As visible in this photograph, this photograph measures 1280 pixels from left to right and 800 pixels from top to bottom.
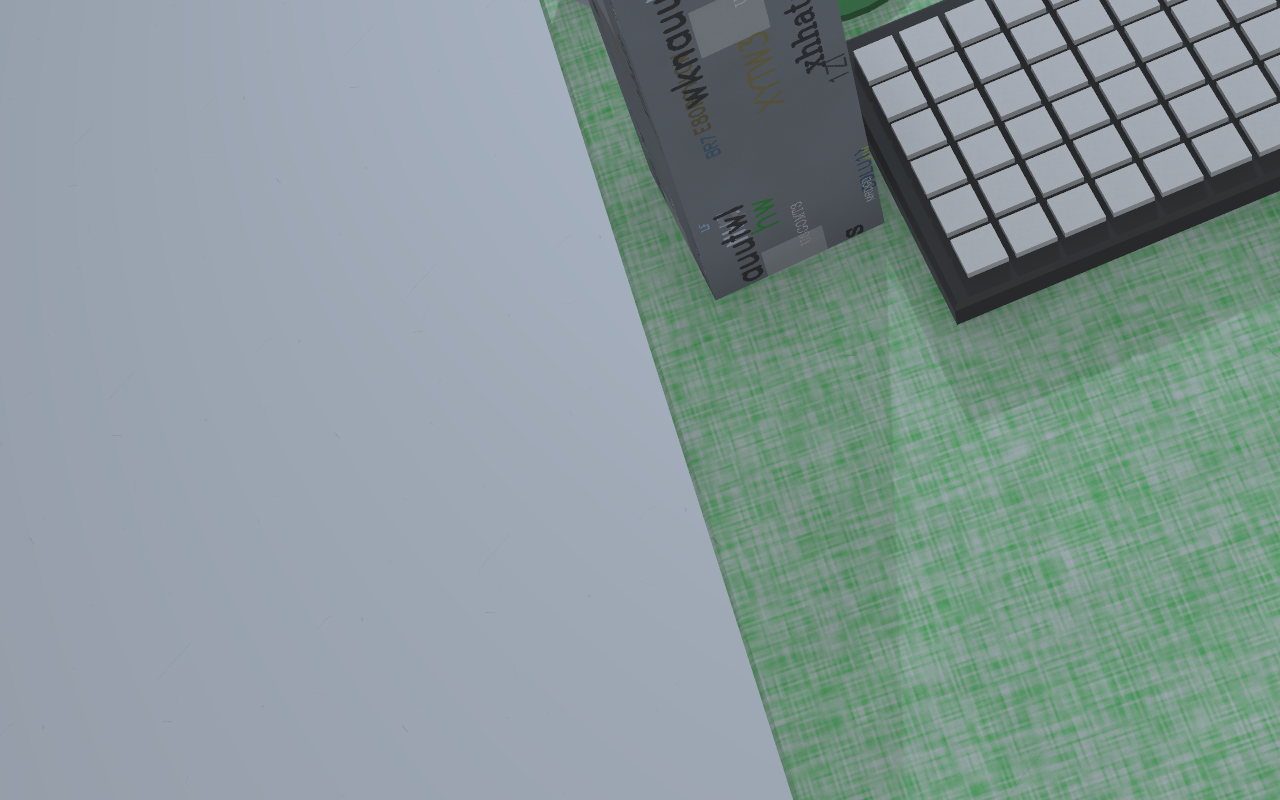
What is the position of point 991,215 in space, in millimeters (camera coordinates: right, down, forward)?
(129, -68, 873)

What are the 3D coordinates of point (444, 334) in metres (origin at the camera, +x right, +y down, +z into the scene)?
(-0.135, -0.045, 1.640)

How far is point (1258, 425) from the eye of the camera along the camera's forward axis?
828 millimetres

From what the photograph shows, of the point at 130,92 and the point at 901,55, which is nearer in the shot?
the point at 901,55

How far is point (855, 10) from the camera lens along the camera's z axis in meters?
0.94

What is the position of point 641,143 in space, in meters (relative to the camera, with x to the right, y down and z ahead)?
(0.001, -0.097, 0.905)

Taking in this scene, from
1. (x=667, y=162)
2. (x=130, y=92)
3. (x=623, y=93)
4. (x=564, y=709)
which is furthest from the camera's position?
(x=130, y=92)

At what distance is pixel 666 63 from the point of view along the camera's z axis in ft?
2.53

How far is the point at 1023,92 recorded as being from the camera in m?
0.89

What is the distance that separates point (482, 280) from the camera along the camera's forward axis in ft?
5.43

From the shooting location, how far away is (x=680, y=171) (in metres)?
0.82

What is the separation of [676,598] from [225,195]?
48.1 cm

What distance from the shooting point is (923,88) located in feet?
2.97

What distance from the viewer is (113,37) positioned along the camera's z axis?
5.997 feet

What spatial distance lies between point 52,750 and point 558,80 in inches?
23.13

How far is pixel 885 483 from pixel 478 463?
76.6 cm

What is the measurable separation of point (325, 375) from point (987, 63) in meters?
0.83

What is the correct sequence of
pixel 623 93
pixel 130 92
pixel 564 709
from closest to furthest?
pixel 623 93 → pixel 564 709 → pixel 130 92

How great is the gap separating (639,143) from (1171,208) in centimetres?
21.0

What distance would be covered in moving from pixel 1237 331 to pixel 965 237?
0.10 metres

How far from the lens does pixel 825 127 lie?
0.83 metres

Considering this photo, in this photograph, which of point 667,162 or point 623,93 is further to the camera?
point 623,93

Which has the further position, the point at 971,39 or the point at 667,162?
the point at 971,39
